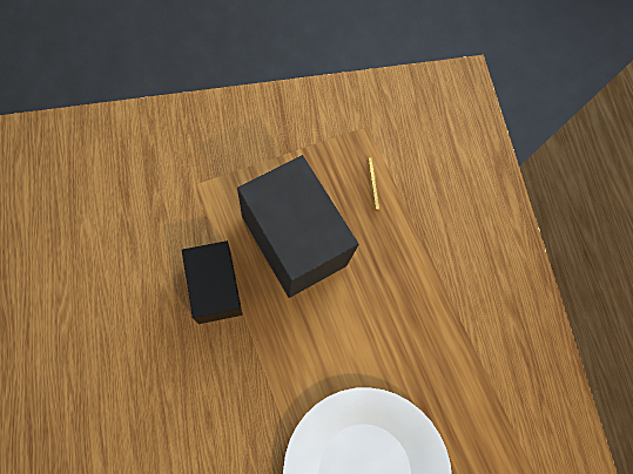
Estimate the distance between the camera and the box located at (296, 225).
0.467 meters
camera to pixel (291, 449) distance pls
0.465 meters
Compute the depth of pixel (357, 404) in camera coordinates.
0.488 meters
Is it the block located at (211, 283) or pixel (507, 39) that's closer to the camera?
the block located at (211, 283)
